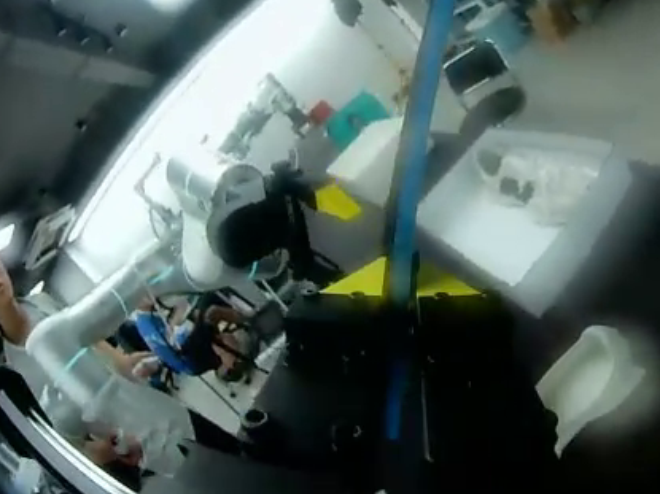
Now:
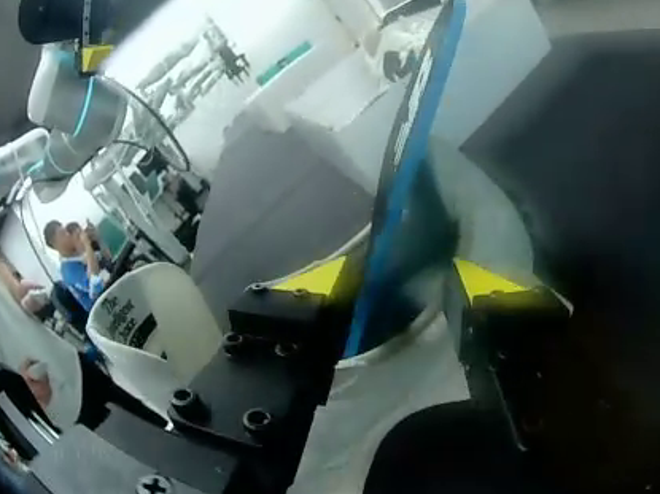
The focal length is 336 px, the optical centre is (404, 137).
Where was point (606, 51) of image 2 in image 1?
out of view
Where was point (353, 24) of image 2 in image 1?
[396, 51]
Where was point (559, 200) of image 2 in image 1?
[640, 321]
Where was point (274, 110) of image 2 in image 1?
[372, 189]
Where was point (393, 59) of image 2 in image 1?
[511, 185]
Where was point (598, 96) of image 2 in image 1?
out of view
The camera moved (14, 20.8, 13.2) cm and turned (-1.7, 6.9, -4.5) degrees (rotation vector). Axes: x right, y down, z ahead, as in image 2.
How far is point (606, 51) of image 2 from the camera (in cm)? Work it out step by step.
Same point in image 1: out of view, so can't triangulate
Depth ~ 31.9 cm
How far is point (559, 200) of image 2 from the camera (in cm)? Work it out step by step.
Same point in image 1: (640, 321)
Lens distortion: too large to triangulate
Depth ~ 21.6 cm
